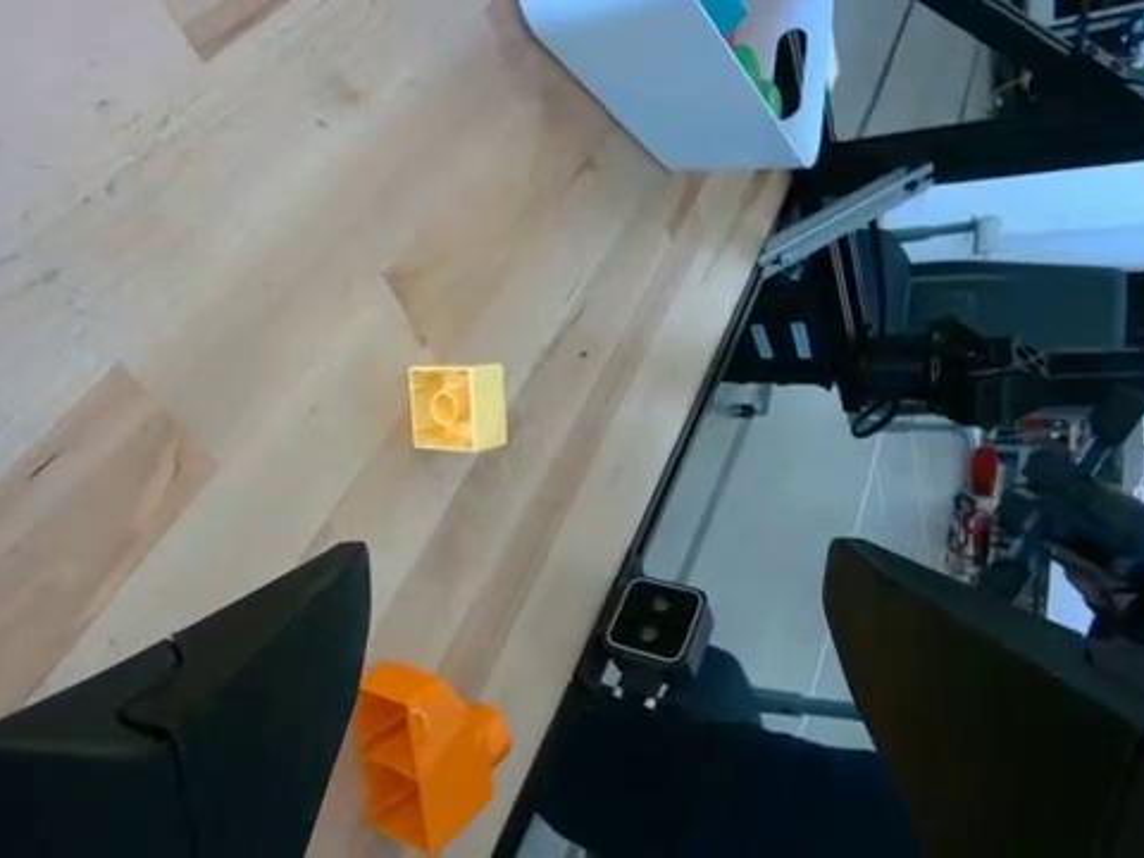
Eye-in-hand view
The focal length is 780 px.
Q1. Distance, the yellow brick at x=458, y=406 to the orange brick at x=423, y=744? In cm, please. Answer in a sentence.
A1. The vector from the yellow brick at x=458, y=406 to the orange brick at x=423, y=744 has a length of 12.2 cm.

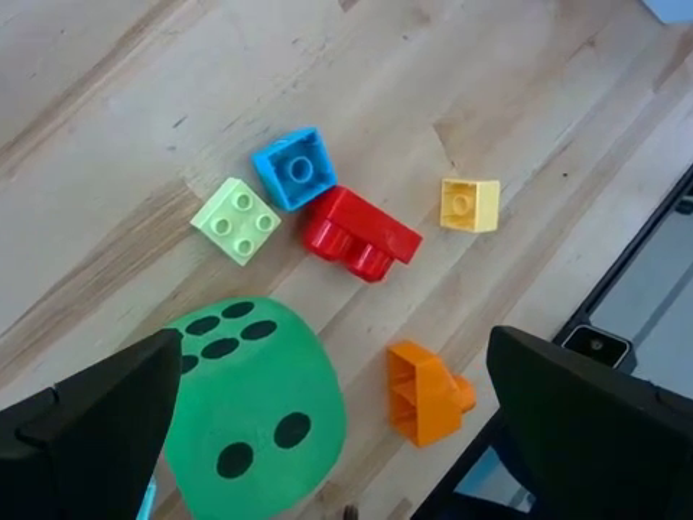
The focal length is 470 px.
Q2. Distance, the yellow brick at x=469, y=204 to the blue brick at x=295, y=168? In cm, please. Answer in a sentence.
A2. The vector from the yellow brick at x=469, y=204 to the blue brick at x=295, y=168 has a length of 12.1 cm.

